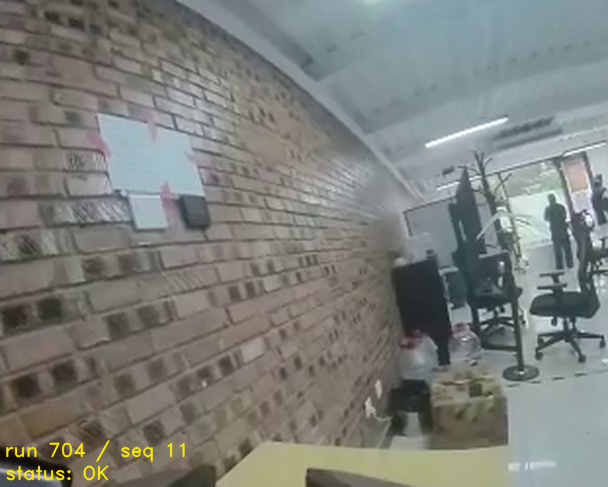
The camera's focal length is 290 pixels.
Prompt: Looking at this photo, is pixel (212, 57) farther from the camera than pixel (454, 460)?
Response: yep

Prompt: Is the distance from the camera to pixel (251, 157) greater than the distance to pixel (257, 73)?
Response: nope

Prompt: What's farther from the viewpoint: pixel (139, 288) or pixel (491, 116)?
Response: pixel (491, 116)

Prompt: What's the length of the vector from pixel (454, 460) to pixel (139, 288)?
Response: 29.1 inches

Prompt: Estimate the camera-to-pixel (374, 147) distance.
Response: 151.9 inches

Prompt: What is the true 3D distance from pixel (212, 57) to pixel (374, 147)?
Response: 117.8 inches

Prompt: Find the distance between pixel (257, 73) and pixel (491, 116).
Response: 154.4 inches

